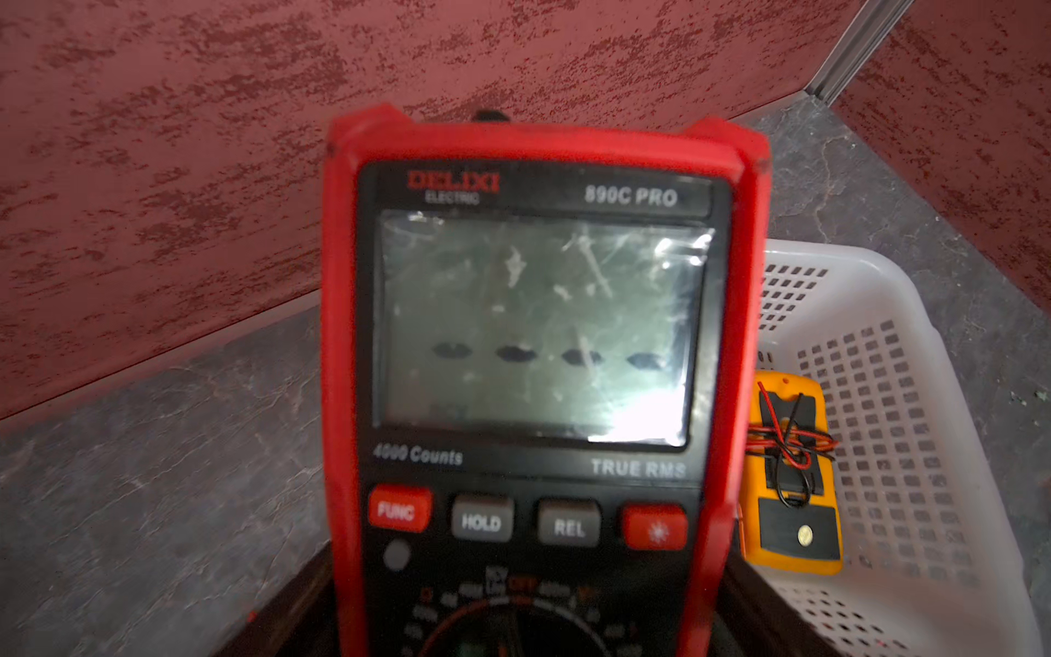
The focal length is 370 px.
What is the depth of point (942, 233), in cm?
42.3
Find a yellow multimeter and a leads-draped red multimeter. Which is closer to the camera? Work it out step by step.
Yellow multimeter: pixel (786, 507), depth ≈ 27.2 cm
Leads-draped red multimeter: pixel (542, 263), depth ≈ 6.3 cm
Depths: 6.3 < 27.2
Answer: leads-draped red multimeter
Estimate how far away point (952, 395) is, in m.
0.243
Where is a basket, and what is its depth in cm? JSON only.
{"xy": [928, 594], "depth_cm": 23.3}
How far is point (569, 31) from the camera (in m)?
0.303
